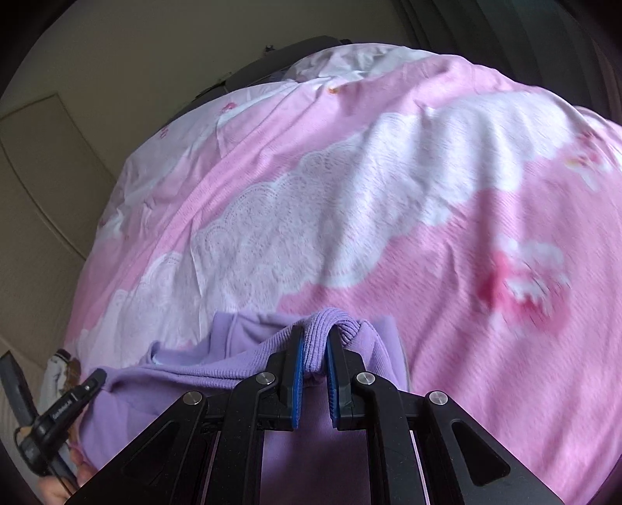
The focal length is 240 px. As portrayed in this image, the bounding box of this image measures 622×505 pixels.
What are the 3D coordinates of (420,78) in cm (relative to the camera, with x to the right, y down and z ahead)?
(15.3, -27.5, 24.5)

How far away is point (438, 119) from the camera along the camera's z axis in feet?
0.585

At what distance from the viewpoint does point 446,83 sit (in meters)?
0.211

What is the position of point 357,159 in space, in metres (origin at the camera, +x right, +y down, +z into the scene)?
(0.036, -0.091, 0.188)

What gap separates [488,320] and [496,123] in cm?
18.8

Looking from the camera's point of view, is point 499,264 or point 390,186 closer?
point 499,264

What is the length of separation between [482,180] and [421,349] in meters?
0.134

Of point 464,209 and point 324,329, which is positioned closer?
point 324,329

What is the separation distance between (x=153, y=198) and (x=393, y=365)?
0.521 metres

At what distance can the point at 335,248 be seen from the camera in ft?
0.579

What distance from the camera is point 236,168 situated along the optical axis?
0.310 m

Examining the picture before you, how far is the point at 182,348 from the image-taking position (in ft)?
0.728

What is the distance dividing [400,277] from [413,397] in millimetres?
96

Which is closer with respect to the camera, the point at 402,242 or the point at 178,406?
the point at 178,406

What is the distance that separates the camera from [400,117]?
19.3 cm

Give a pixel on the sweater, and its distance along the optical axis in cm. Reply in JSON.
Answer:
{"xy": [249, 334], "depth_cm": 17.1}

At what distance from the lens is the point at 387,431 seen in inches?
1.95

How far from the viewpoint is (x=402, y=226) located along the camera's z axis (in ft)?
0.530
